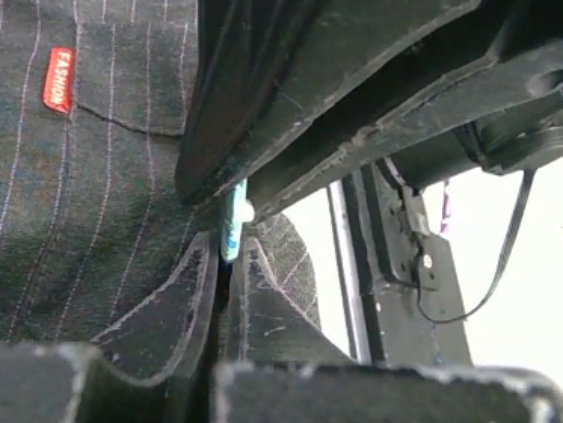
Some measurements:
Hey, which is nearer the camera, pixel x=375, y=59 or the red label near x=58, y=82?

pixel x=375, y=59

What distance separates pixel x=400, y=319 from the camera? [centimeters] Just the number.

39.0

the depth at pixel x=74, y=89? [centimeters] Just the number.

21.0

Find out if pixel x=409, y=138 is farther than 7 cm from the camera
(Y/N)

Y

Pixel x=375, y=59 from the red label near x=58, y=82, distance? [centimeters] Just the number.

16.0

